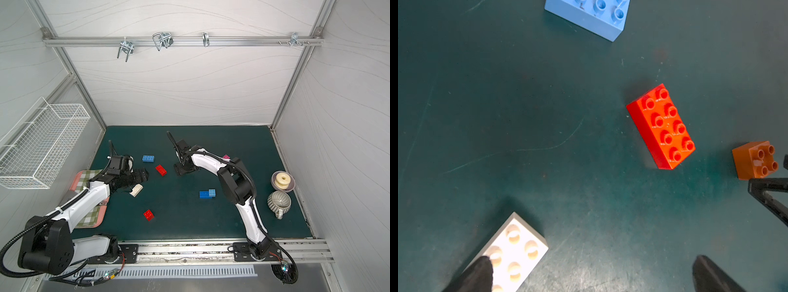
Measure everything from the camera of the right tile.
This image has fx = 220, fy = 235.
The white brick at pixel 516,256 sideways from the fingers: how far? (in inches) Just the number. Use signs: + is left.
1.9
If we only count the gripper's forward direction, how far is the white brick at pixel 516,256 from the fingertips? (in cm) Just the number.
3.4
